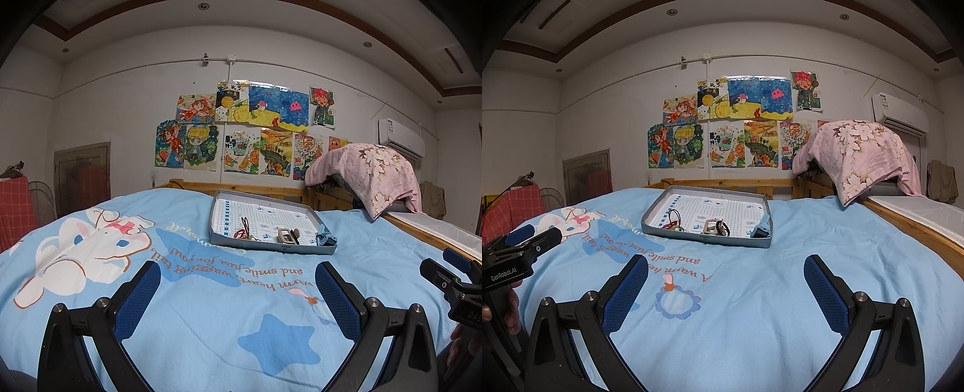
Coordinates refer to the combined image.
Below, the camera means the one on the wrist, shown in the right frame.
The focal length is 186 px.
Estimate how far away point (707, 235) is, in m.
0.448
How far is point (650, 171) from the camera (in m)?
1.531
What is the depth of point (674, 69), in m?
1.288
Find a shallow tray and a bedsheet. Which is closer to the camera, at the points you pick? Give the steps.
Shallow tray: pixel (706, 240), depth ≈ 45.6 cm
Bedsheet: pixel (753, 301), depth ≈ 23.0 cm
Depths: 23.0 < 45.6
Closer: bedsheet
